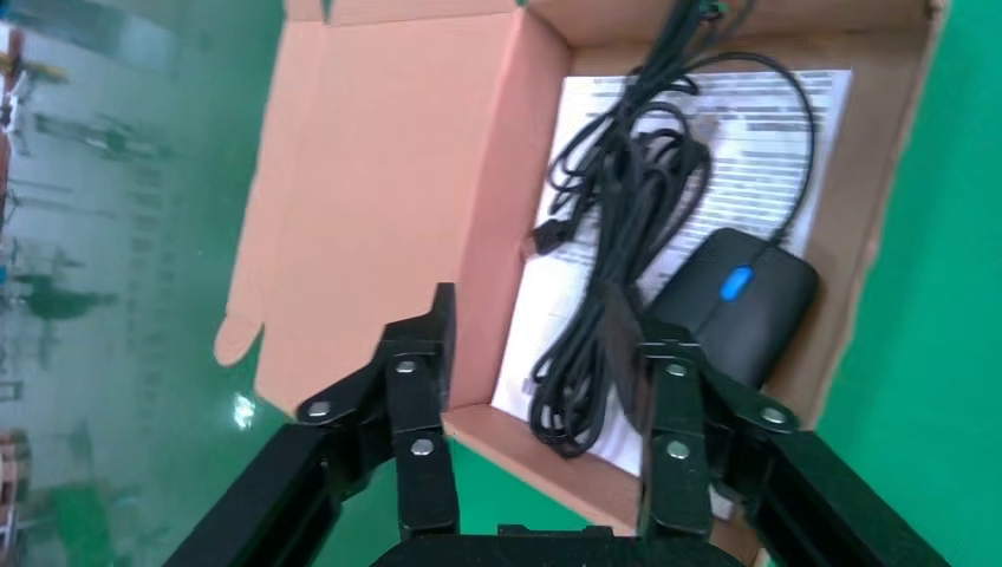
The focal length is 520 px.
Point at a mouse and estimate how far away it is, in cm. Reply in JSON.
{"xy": [739, 292], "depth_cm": 22.0}
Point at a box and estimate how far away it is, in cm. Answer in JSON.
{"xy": [411, 115], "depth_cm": 31.1}
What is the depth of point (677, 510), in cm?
8.2
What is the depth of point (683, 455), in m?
0.092
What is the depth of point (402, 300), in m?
0.307
